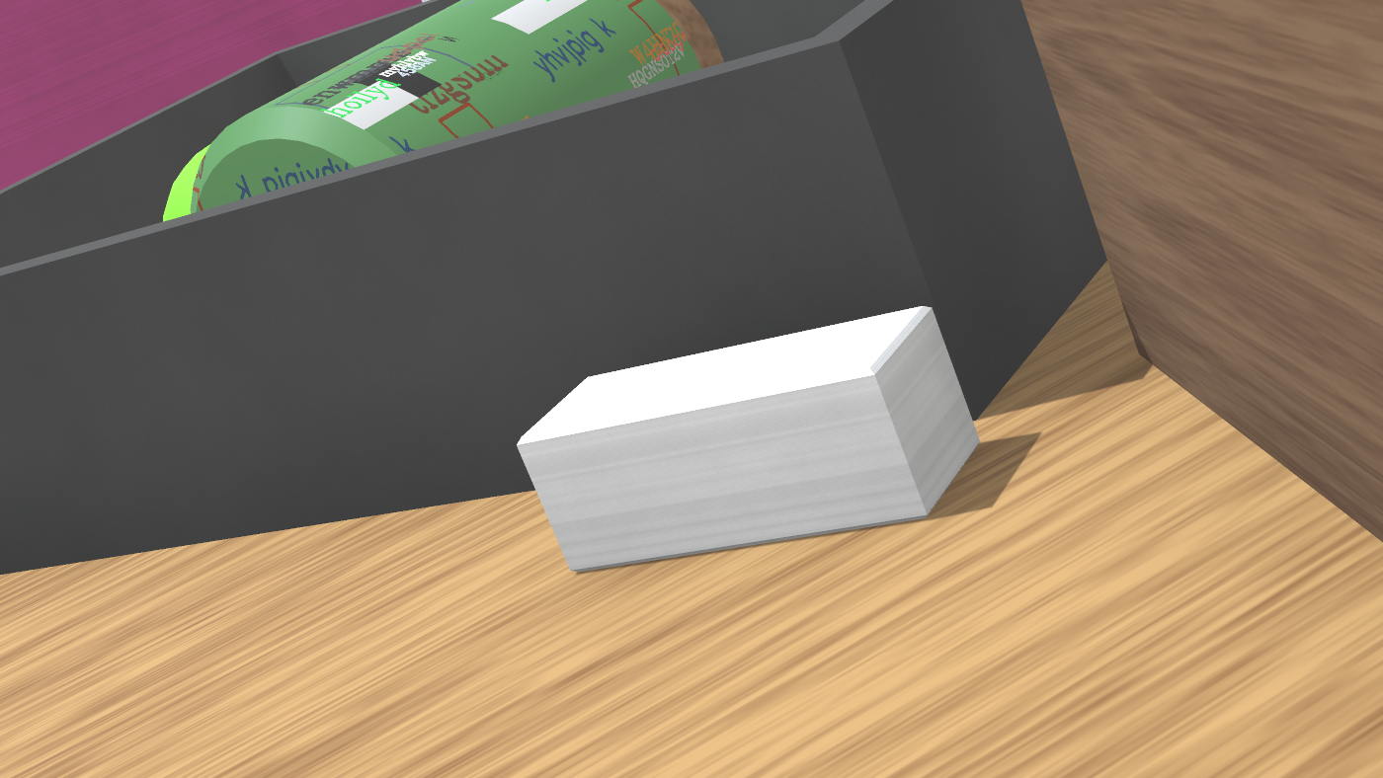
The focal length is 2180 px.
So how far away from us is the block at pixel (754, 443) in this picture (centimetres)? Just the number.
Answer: 37.5
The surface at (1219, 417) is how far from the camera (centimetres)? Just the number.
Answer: 36.1
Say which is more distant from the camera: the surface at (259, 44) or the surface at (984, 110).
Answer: surface at (259, 44)
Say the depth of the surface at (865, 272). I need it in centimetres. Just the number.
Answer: 39.9
